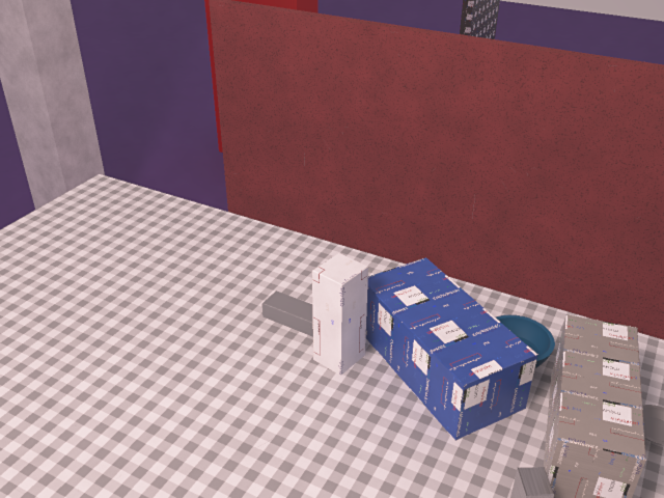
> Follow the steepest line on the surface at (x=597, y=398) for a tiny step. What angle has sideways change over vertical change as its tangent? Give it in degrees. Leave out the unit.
90
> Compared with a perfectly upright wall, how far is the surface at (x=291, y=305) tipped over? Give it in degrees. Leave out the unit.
90
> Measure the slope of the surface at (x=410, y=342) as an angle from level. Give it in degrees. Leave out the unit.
90
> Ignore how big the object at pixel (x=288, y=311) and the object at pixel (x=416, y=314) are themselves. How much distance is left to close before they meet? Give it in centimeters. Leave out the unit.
2.8
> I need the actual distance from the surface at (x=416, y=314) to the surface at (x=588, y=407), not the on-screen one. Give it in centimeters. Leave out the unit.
19.0
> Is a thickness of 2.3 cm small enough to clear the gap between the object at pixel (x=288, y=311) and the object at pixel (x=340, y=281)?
nope
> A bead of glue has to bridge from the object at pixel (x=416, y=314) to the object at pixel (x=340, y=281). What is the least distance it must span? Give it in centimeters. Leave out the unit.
1.5
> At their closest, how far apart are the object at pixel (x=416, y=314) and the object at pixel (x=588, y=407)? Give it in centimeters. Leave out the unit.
2.2
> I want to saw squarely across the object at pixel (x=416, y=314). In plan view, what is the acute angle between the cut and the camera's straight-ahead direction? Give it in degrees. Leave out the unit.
62
